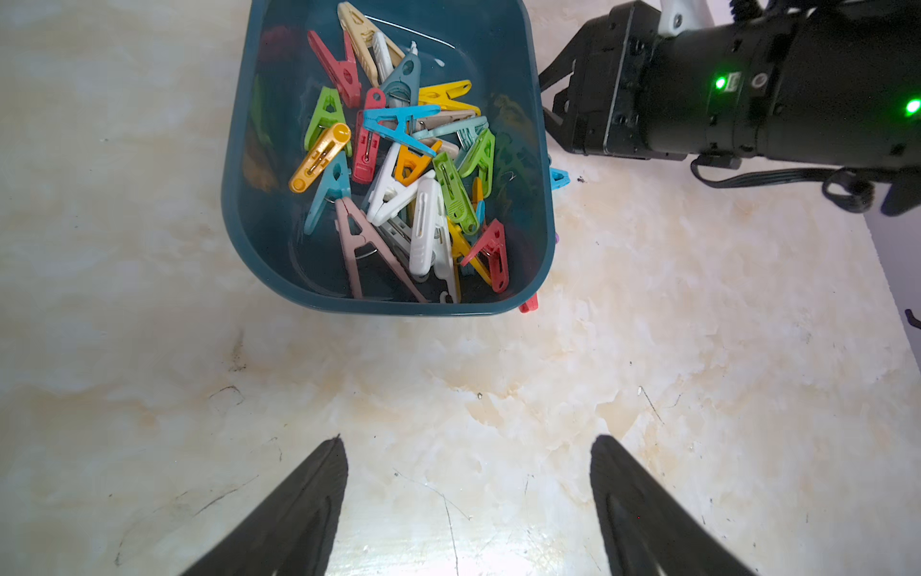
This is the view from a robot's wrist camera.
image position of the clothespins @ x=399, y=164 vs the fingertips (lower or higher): Higher
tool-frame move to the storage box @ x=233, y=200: 9.1 cm left; 5.6 cm up; 6.6 cm forward
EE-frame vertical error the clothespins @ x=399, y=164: 5.6 cm up
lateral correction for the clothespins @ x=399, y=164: Left
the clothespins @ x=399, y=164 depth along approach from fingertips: 15.2 cm
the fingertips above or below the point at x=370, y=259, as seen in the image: Below
